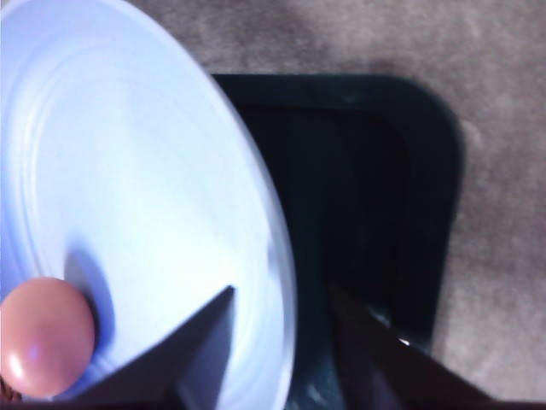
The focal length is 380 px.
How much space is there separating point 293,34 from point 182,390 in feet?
0.33

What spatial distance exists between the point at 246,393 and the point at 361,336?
0.07 meters

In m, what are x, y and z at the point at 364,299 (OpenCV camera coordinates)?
(0.026, 0.030, 0.121)

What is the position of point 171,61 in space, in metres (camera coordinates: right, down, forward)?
(-0.034, -0.044, 0.121)

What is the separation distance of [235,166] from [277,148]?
0.59 inches

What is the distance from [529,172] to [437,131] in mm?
24

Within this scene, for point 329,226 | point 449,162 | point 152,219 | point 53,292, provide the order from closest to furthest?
point 449,162
point 329,226
point 152,219
point 53,292

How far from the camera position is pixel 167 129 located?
0.14m

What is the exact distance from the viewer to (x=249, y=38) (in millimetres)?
126

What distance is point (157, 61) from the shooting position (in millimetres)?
125

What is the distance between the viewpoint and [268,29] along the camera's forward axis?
0.12 meters

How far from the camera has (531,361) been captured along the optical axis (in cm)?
10.4

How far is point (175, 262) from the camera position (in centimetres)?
15.5

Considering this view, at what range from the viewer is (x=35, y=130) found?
179 millimetres

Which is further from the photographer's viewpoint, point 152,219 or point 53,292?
point 53,292

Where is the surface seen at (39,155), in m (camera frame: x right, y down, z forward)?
(-0.115, -0.023, 0.186)

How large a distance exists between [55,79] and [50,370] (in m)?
0.13

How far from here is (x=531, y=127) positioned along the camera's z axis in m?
0.09

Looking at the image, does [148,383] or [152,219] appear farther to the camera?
[152,219]

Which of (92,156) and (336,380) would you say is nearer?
(336,380)

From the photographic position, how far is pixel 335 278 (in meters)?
0.12

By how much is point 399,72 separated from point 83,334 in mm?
183

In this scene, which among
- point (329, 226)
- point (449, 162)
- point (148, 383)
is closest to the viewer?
point (148, 383)
